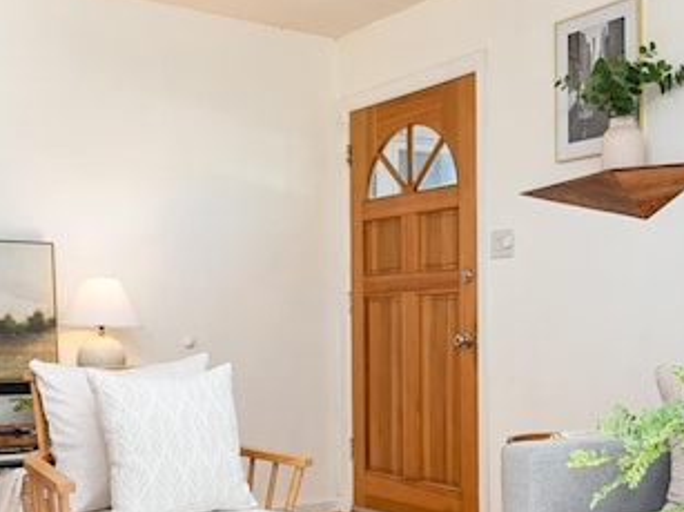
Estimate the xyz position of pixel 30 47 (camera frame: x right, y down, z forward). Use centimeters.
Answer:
(-140, -93, 429)

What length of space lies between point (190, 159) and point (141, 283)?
679 mm

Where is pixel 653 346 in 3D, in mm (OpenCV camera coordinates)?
(1152, 336, 3519)

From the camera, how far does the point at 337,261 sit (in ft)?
16.9

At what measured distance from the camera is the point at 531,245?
4036mm

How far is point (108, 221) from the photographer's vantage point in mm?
4427

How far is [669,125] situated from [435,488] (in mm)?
1992

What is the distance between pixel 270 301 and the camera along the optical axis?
4.94 m

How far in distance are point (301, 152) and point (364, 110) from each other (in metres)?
0.40

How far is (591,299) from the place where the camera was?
3.77 metres

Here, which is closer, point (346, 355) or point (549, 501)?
point (549, 501)

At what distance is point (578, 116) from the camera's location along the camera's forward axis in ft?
12.6

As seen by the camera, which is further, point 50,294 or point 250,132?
point 250,132

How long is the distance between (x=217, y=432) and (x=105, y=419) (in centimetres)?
31

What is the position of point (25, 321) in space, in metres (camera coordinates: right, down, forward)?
(-1.37, 0.29, 4.07)

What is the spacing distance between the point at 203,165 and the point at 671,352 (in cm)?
243

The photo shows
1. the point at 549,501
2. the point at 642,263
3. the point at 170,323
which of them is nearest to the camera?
the point at 549,501

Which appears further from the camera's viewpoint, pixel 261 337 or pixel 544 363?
pixel 261 337

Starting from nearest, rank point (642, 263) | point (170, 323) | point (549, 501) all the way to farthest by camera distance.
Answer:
1. point (549, 501)
2. point (642, 263)
3. point (170, 323)

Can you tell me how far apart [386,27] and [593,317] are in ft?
6.47

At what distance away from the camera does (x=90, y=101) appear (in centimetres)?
443

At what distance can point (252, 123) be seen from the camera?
195 inches

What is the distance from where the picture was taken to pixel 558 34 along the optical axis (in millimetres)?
3969
